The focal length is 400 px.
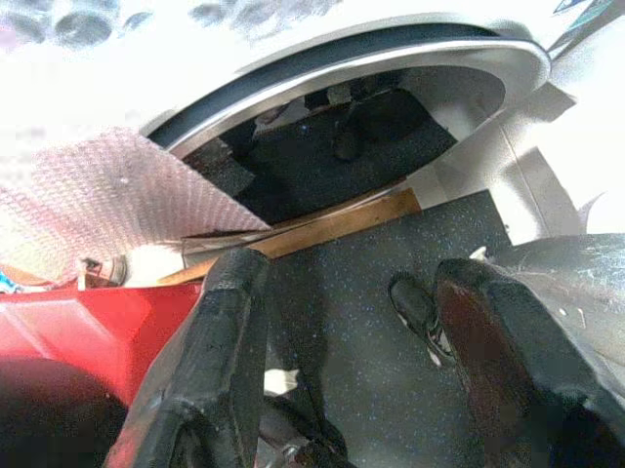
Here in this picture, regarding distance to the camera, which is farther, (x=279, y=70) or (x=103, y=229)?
(x=103, y=229)

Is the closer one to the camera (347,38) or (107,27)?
(107,27)

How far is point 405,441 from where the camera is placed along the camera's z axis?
69.6cm

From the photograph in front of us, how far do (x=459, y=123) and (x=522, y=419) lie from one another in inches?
21.60

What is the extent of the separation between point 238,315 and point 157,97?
201 millimetres

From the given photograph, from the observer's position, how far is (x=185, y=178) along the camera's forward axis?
0.28 metres

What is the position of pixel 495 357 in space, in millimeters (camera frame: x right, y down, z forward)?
(33, 23, 71)

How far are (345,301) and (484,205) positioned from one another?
1.114ft

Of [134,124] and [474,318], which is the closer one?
[474,318]

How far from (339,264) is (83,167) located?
0.54m

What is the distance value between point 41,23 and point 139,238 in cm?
26.2

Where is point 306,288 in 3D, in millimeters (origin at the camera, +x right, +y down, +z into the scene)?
(-17, 103, 735)

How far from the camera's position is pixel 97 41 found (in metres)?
0.17

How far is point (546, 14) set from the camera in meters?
0.29

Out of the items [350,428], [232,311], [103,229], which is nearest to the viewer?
[232,311]

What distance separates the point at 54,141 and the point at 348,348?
59.5 cm

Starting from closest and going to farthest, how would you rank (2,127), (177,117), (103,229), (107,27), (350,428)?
(107,27) < (2,127) < (177,117) < (103,229) < (350,428)

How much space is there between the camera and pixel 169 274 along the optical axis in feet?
2.60

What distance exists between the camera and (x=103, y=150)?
24.4 cm

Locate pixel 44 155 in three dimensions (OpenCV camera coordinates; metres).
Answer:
(-0.163, -0.047, 0.236)

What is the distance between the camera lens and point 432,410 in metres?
0.71

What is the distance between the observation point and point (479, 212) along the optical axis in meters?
0.78

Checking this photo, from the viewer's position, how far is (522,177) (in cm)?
65.7
